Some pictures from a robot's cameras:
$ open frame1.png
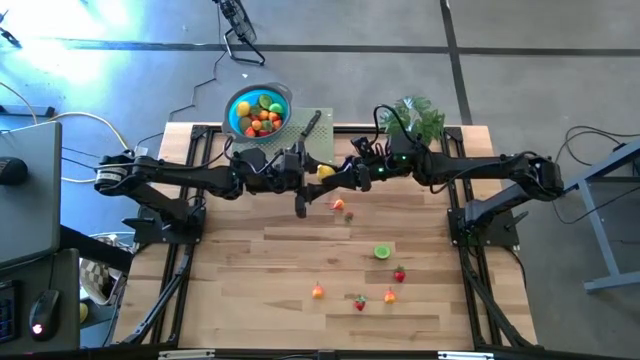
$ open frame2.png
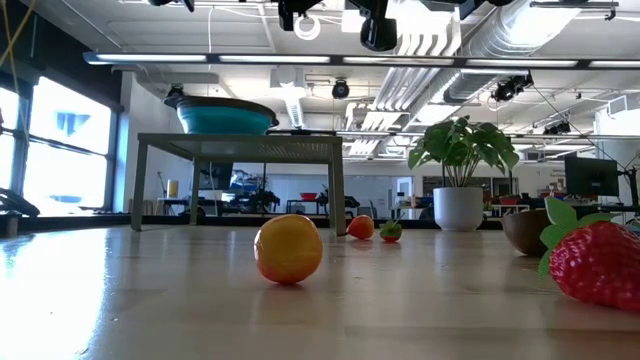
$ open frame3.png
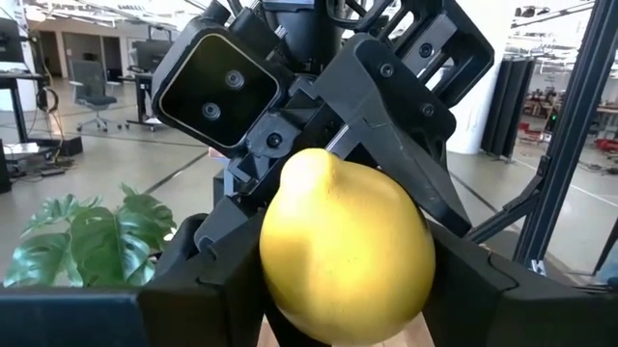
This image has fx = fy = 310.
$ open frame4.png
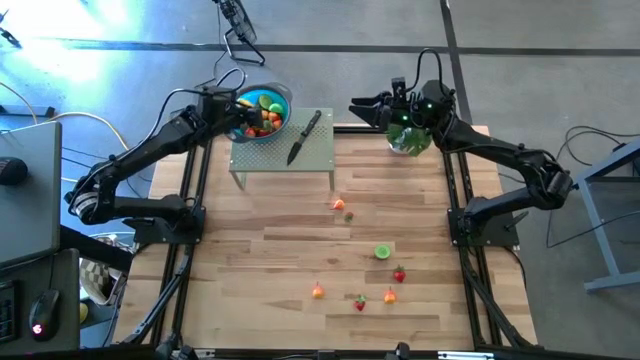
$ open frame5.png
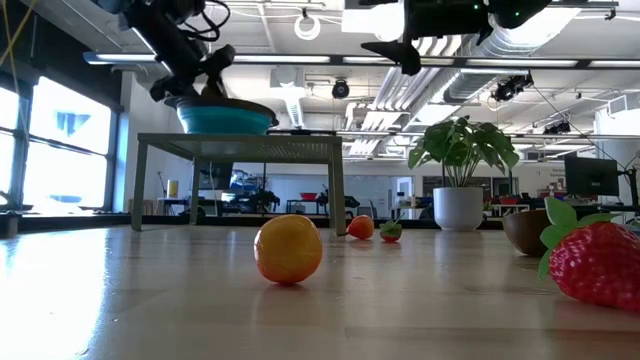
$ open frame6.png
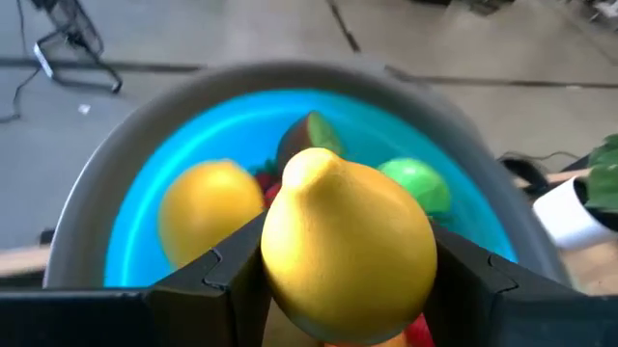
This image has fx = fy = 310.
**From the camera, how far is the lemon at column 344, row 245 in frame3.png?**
About 6.7 cm.

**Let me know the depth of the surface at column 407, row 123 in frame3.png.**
About 13.4 cm.

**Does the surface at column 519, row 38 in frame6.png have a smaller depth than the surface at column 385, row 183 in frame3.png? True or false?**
False.

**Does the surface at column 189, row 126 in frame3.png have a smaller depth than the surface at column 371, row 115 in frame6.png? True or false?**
True.

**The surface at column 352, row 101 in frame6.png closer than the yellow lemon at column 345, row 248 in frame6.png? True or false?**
False.

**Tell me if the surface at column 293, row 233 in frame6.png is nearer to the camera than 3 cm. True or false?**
False.

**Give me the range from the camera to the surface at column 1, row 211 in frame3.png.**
About 251.1 cm.

